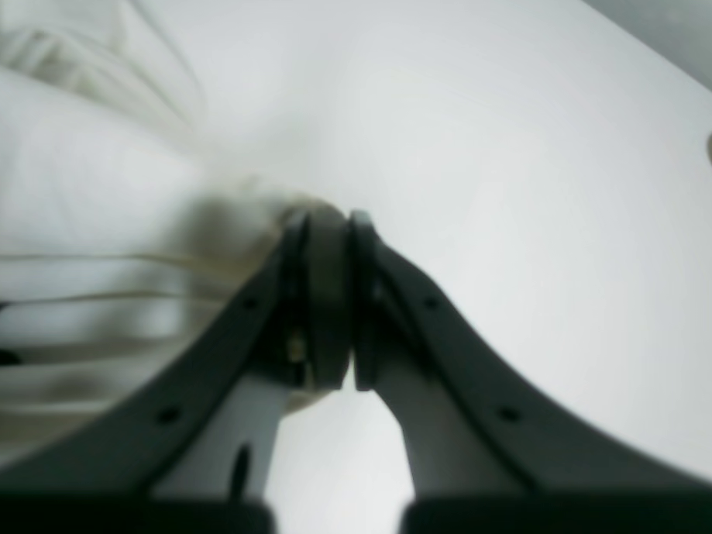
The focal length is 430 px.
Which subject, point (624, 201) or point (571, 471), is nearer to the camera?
point (571, 471)

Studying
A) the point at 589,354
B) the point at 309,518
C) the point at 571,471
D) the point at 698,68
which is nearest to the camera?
the point at 571,471

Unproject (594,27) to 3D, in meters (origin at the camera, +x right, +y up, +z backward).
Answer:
(0.246, 0.248, -0.442)

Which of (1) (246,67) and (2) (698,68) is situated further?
(2) (698,68)

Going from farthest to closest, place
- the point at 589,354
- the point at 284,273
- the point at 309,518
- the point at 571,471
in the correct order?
1. the point at 589,354
2. the point at 309,518
3. the point at 284,273
4. the point at 571,471

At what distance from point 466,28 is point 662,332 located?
0.306 meters

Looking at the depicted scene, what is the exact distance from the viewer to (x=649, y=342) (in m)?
0.349

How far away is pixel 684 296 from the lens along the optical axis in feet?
1.232

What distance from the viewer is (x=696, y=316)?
37.4 centimetres

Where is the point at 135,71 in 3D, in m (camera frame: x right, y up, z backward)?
(-0.126, 0.112, -0.238)

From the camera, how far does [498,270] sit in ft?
1.041

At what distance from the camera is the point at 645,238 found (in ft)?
1.241

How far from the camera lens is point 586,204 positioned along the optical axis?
1.196ft

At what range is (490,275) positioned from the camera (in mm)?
314

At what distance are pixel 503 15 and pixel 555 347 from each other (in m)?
0.305

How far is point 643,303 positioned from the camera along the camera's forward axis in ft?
1.173

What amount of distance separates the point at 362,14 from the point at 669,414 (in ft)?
1.300

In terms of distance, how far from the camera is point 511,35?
0.392 m

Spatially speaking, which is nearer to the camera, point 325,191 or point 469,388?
point 469,388

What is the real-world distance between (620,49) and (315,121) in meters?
0.360

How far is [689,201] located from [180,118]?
17.92 inches

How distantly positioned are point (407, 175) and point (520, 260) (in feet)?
0.353

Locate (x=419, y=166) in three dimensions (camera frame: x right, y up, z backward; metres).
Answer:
(0.047, 0.075, -0.317)
